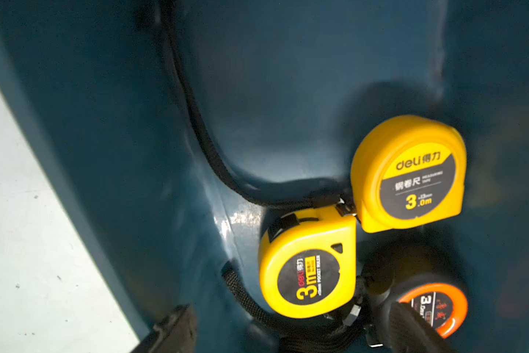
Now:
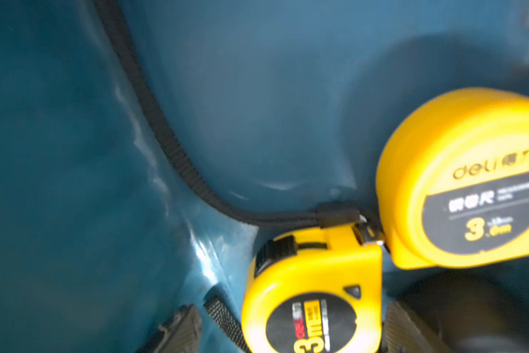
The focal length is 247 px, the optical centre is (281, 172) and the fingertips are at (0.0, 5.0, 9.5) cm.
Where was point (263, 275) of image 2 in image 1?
[276, 239]
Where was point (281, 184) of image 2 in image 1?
[285, 180]
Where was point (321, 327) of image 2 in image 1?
[316, 276]
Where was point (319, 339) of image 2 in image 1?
[314, 286]
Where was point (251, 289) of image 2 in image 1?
[267, 251]
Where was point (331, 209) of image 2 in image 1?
[320, 195]
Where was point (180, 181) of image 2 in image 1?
[213, 176]
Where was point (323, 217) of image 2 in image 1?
[315, 201]
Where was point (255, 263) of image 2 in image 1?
[268, 234]
